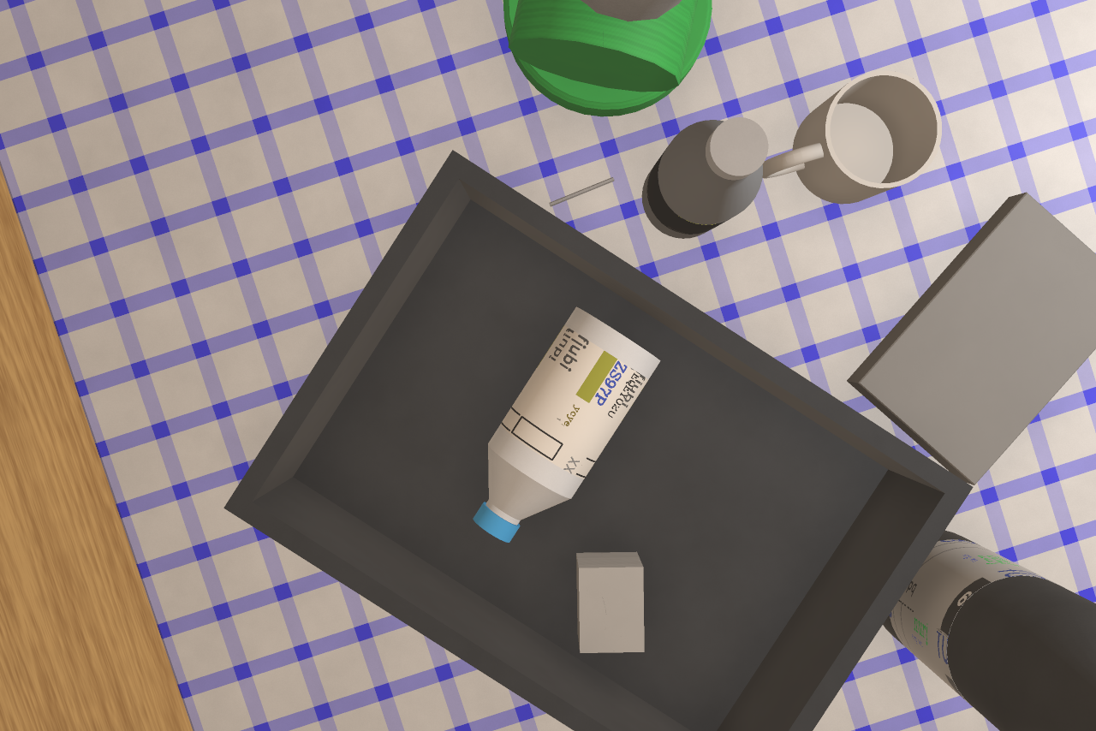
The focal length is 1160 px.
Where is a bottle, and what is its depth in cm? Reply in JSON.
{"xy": [705, 176], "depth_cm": 63.6}
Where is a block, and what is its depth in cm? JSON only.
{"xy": [610, 603], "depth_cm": 78.1}
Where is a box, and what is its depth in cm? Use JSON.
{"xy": [988, 340], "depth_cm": 79.9}
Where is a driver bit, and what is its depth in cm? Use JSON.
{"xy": [581, 192], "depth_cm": 82.3}
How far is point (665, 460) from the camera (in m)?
0.830
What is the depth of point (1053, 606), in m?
0.613
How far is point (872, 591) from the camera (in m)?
0.727
